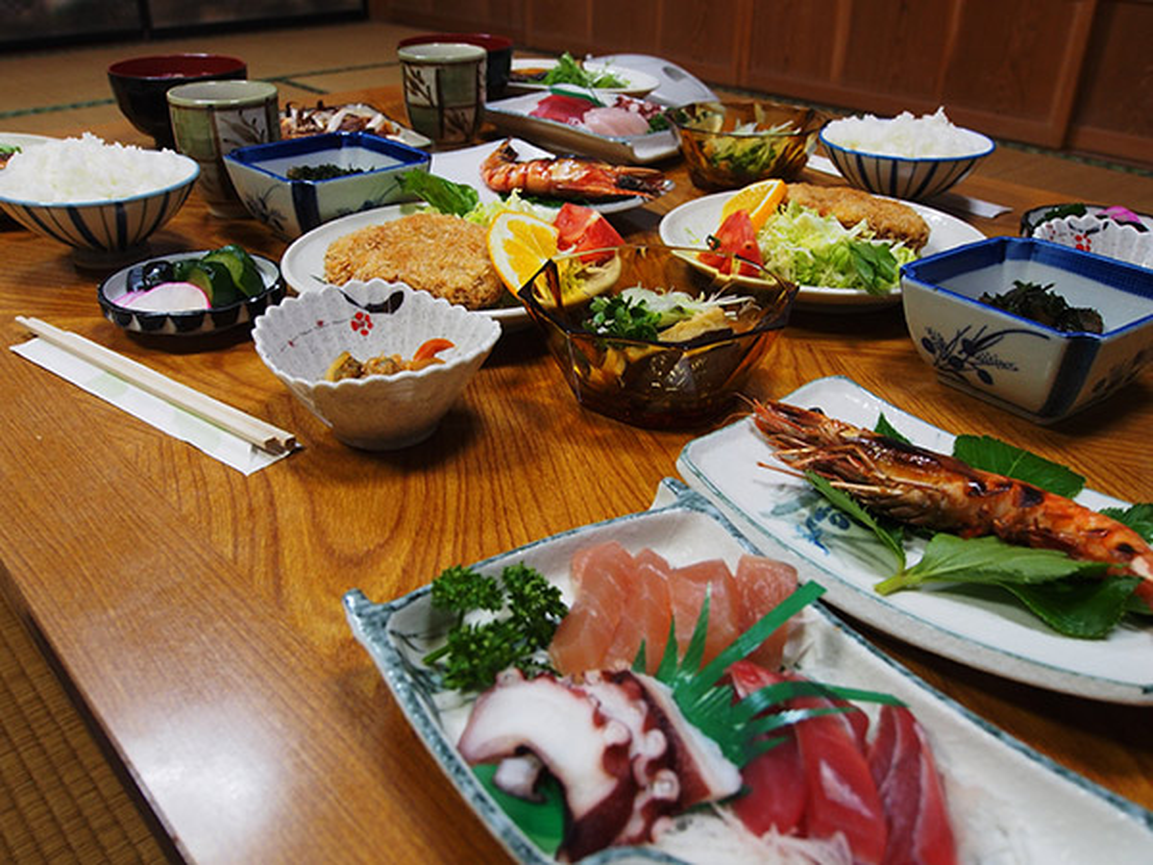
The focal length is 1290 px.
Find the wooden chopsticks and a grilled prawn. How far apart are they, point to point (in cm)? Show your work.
Wooden chopsticks: pixel (168, 389), depth ≈ 65.3 cm
Grilled prawn: pixel (950, 491), depth ≈ 55.2 cm
Gap across the image ≈ 36.9 cm
Depth gap = 65.3 - 55.2 = 10.1 cm
Distance = sqrt(gap across the image^2 + depth gap^2) = sqrt(36.9^2 + 10.1^2) = 38.3 cm
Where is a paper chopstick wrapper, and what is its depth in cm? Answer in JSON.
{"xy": [158, 398], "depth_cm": 66.0}
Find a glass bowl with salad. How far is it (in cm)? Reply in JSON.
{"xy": [656, 329], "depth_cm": 63.7}
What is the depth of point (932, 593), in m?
0.527
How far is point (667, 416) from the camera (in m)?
0.641
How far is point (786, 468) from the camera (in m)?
0.588
